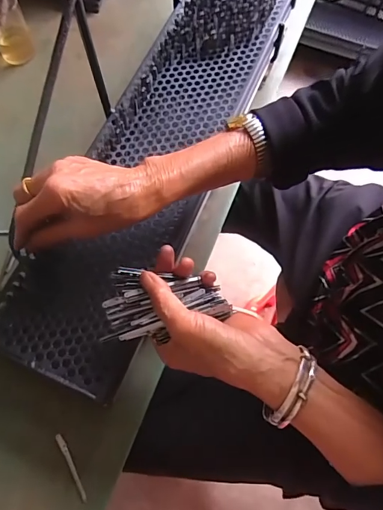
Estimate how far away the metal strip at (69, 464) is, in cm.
38.8
